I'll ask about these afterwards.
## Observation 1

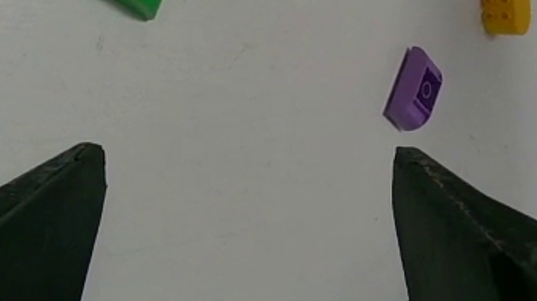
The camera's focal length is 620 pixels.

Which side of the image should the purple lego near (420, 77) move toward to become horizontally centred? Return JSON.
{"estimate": "left"}
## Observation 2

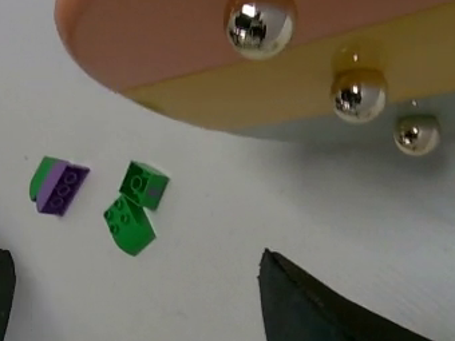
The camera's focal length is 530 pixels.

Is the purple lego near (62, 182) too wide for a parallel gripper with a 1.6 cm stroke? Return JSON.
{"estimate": true}
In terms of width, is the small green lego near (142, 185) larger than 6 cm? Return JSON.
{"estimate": false}
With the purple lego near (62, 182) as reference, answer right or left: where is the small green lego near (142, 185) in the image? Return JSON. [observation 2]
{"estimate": "right"}
